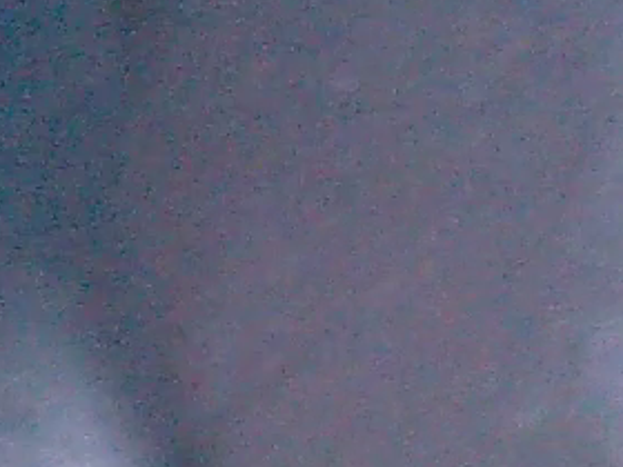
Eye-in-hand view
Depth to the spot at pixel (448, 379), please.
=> 17.0 centimeters.
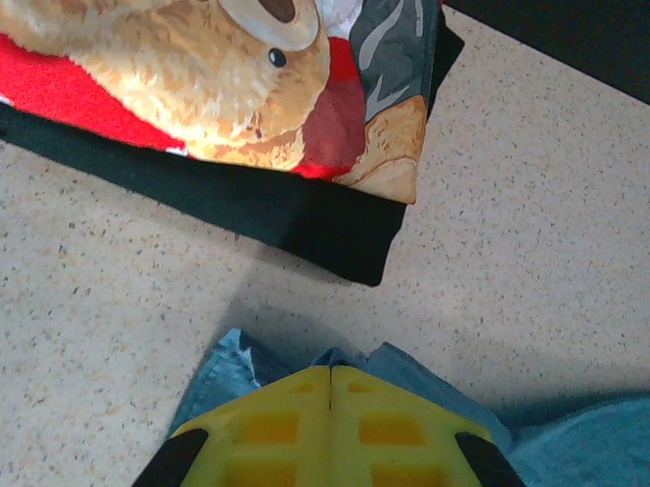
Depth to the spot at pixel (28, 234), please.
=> 23.0 centimeters.
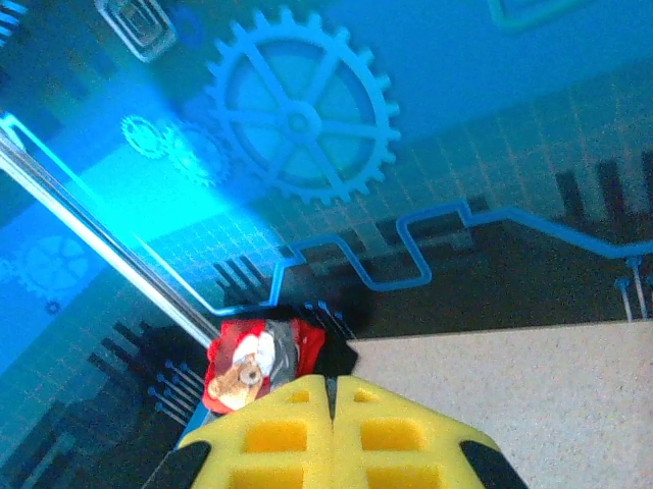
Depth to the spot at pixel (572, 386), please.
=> 58.2 centimeters.
